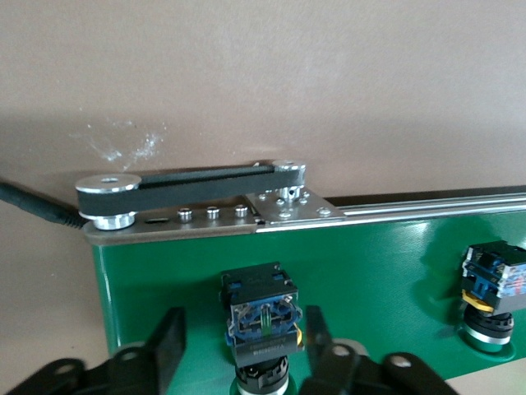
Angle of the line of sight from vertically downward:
25 deg
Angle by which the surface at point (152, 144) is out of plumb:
90 deg
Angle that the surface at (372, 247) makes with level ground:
1 deg
